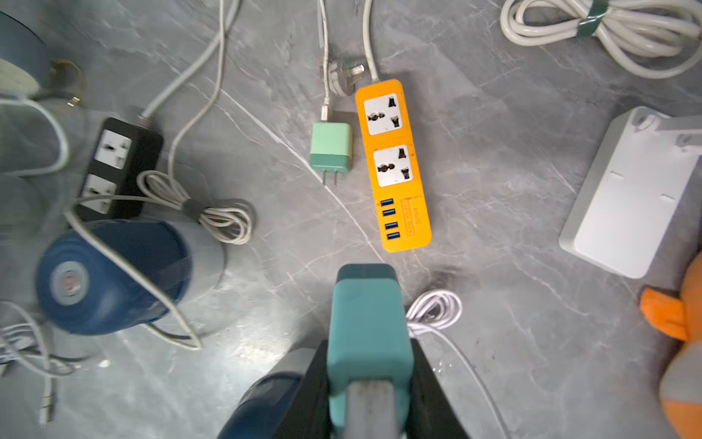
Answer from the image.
Identify whichever of the spot at column 462, row 130 and the spot at column 109, row 324 lies farther from the camera.
(A) the spot at column 462, row 130 (B) the spot at column 109, row 324
=> A
Determine whether the spot at column 342, row 304 is positioned farther from the camera than the spot at column 445, row 177.
(A) Yes (B) No
=> B
Tell me the distance from the viewpoint to the spot at column 95, row 342.
(A) 53.0 centimeters (B) 30.5 centimeters (C) 17.5 centimeters
=> B
Say the depth of the spot at column 376, row 97.
(A) 25.2 centimeters (B) 112.4 centimeters (C) 53.2 centimeters
=> A
Please report the distance between the lens and the spot at column 263, row 241.
(A) 62.7 centimeters (B) 13.3 centimeters (C) 135.9 centimeters (D) 28.9 centimeters
=> D
The spot at column 462, row 130 from the spot at column 342, row 304, distance?
(A) 11.7 centimeters (B) 24.6 centimeters
=> B
